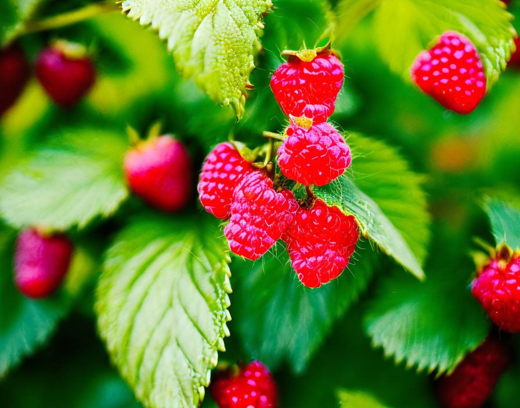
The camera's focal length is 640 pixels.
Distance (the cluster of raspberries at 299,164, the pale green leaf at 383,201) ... 1.8 inches
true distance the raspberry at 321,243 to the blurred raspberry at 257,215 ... 0.7 inches
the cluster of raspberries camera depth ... 6.0 inches
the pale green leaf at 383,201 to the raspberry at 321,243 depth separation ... 1.2 inches
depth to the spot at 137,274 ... 8.2 inches
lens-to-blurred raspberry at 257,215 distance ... 6.2 inches
